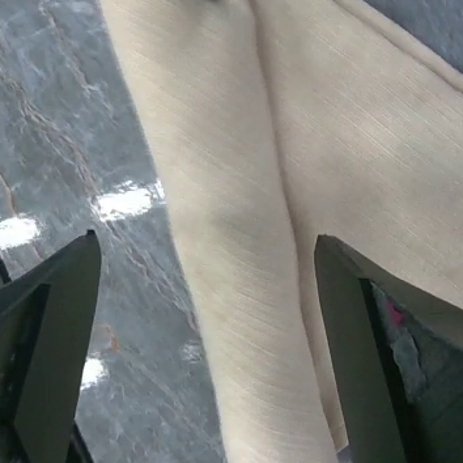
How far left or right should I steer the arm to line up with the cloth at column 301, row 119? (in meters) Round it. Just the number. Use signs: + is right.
0.04
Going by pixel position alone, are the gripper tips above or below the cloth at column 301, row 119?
below
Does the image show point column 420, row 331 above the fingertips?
no
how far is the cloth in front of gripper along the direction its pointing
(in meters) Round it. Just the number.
0.06
